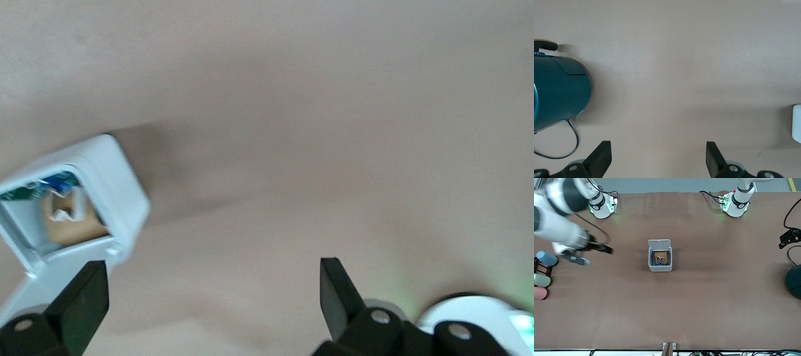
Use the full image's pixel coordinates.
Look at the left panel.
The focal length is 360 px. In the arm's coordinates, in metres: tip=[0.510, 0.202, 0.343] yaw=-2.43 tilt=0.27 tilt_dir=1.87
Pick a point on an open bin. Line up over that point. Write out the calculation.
Open bin: pixel (120, 188)
Spot straight below the gripper: (255, 88)
Offset right in the picture ~ -0.177 m
Offset up in the picture ~ -0.124 m
Picture right, in the arm's axes = (cos(yaw), sin(yaw)) = (cos(-2.43), sin(-2.43)) = (-0.757, -0.653)
Picture up, in the arm's axes = (-sin(yaw), cos(yaw)) = (0.653, -0.757)
Move = offset right * picture right + offset up * picture up = -0.177 * (-0.757, -0.653) + (-0.124) * (0.653, -0.757) = (0.053, 0.209) m
Target = tip + move = (0.510, 0.202) + (0.053, 0.209) = (0.563, 0.411) m
Distance to move = sqrt(0.053**2 + 0.209**2) = 0.216 m
Lined up already (within 0.02 m)? 0.216 >= 0.02, so no
